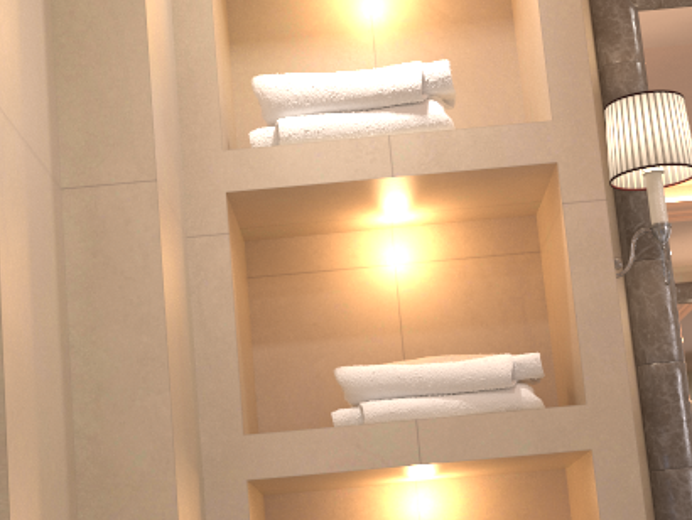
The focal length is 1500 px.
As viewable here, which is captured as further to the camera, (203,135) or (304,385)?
(304,385)

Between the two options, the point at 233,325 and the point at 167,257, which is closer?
the point at 167,257

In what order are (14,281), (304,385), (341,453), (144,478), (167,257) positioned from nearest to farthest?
1. (14,281)
2. (144,478)
3. (167,257)
4. (341,453)
5. (304,385)

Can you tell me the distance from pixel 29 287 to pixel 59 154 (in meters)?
0.37

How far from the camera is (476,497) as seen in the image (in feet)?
9.71

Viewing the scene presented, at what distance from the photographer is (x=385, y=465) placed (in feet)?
8.55

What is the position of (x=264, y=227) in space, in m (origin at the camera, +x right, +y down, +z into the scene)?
(-0.16, -0.07, 2.99)

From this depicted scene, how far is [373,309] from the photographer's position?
10.0ft

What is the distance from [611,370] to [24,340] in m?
1.11

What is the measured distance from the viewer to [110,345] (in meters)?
2.29

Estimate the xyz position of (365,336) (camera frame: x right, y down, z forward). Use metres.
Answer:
(0.04, 0.16, 3.04)

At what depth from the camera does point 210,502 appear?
260 cm

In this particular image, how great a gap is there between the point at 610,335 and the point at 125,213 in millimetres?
894

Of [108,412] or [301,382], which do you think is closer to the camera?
[108,412]

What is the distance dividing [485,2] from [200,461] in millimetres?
1215

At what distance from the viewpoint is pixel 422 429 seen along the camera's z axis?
2619 millimetres

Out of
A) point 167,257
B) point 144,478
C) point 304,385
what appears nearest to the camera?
point 144,478

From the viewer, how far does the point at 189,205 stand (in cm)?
272

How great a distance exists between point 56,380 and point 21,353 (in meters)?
0.22

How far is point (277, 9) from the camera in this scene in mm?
3203

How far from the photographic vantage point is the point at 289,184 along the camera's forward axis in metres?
2.72

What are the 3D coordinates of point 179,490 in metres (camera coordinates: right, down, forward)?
(-0.25, 0.35, 2.27)

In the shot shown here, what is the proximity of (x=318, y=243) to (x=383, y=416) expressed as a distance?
538mm
